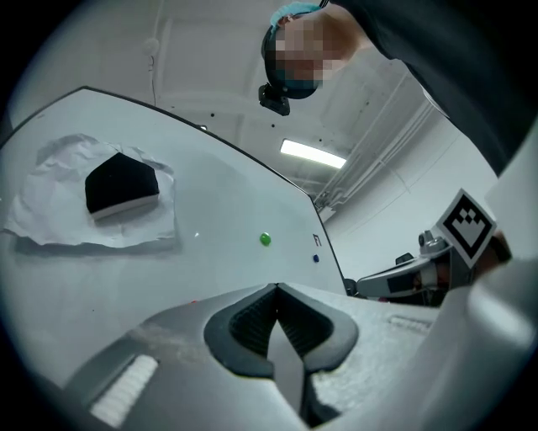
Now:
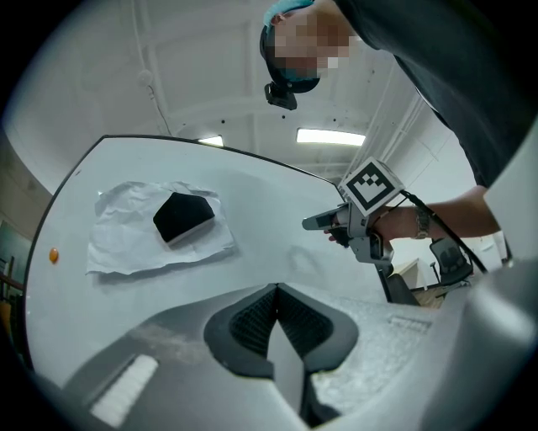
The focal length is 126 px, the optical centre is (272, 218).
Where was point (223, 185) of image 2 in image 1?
[184, 164]
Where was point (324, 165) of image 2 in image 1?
[301, 180]
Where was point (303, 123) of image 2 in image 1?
[289, 135]
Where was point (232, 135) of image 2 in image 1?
[217, 130]
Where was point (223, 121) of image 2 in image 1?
[212, 114]
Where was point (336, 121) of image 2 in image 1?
[322, 141]
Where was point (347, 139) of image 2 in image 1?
[328, 159]
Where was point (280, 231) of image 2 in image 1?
[241, 230]
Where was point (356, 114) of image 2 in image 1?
[342, 139]
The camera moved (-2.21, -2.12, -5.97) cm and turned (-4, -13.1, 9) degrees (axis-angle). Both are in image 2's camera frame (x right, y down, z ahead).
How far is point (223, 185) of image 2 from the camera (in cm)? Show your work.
In image 1: (184, 164)
Lens distortion: too large to triangulate
Depth ≈ 33.9 cm
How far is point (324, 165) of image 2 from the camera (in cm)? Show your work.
In image 1: (301, 180)
Lens distortion: small
Corrected for the turn = (301, 180) rotated by (4, 13.1, -9) degrees = (327, 160)
Disparity in y = 160 - 165 = -5 px, too small to triangulate
Depth ≈ 288.9 cm
